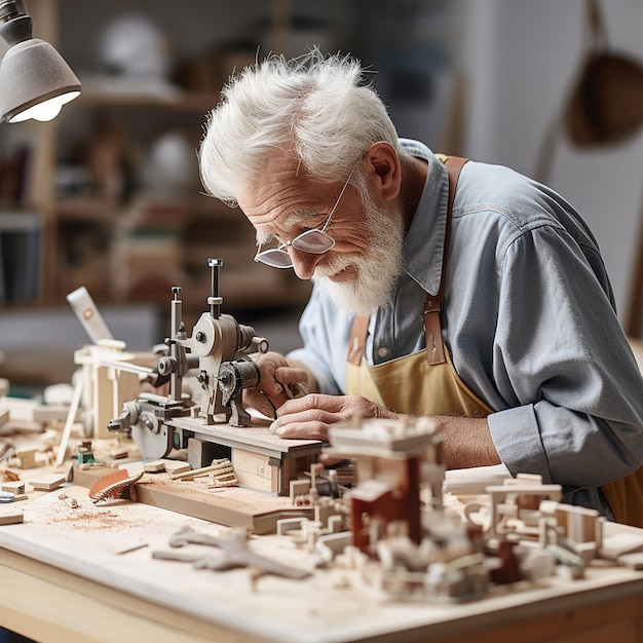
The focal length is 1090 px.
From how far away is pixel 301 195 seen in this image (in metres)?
2.51

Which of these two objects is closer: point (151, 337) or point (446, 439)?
point (446, 439)

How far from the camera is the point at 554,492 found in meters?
2.00

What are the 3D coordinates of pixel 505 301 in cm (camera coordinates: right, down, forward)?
(41, -4, 242)

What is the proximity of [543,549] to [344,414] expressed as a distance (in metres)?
0.63

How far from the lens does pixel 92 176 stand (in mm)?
5902

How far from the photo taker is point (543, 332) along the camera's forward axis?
2393 millimetres

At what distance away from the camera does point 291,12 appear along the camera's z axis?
680 cm

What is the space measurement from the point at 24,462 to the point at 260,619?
4.20ft

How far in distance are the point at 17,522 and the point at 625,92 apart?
446cm

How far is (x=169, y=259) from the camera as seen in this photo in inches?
238

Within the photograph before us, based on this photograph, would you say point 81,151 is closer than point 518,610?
No

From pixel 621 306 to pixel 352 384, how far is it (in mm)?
3351

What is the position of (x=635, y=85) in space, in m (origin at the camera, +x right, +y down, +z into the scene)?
(1.63, -1.22, 5.64)

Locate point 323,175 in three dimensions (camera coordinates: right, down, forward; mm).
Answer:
(4, -338, 2512)

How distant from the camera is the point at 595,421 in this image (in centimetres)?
232

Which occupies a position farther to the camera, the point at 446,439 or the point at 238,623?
the point at 446,439

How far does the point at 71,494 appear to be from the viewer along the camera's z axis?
94.9 inches

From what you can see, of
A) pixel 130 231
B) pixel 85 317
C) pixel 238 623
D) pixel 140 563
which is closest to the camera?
pixel 238 623

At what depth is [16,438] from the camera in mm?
2994

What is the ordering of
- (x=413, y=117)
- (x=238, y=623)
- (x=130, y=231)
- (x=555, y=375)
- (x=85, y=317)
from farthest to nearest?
(x=413, y=117)
(x=130, y=231)
(x=85, y=317)
(x=555, y=375)
(x=238, y=623)

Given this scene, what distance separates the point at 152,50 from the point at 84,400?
3.36 metres

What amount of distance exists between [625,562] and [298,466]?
2.32 feet
